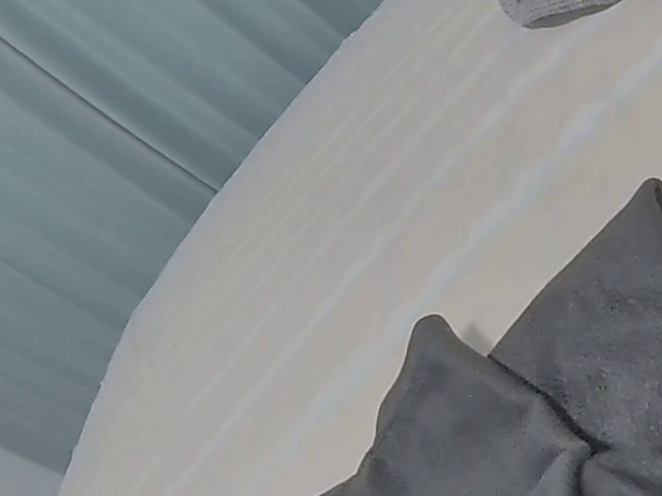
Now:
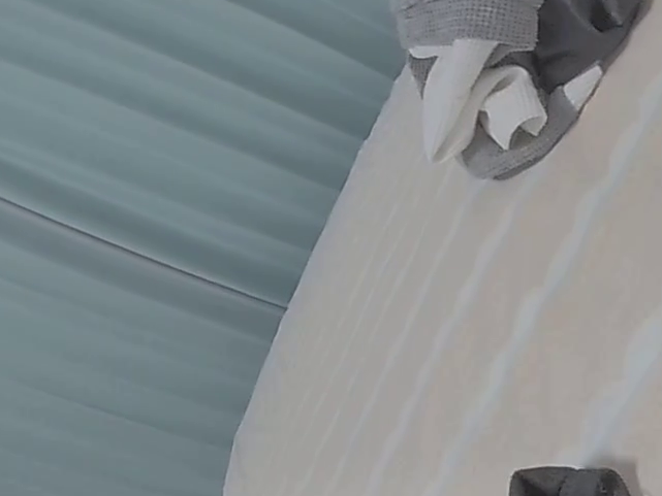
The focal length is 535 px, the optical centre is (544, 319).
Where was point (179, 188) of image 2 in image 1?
[142, 38]
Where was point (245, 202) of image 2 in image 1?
[206, 70]
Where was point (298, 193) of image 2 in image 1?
[273, 83]
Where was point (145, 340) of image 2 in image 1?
[62, 193]
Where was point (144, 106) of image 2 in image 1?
out of view
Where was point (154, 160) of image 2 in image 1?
[125, 2]
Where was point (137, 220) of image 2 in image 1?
[89, 61]
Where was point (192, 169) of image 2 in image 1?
[161, 22]
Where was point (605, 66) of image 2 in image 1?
out of view
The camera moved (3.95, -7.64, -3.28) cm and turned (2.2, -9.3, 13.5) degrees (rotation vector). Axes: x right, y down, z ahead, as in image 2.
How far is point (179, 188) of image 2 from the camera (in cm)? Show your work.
Same point in image 1: (142, 38)
Lens distortion: too large to triangulate
Estimated depth ≈ 133.3 cm
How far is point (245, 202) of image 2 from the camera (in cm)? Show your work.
Same point in image 1: (206, 70)
Lens distortion: too large to triangulate
Estimated depth ≈ 142.3 cm
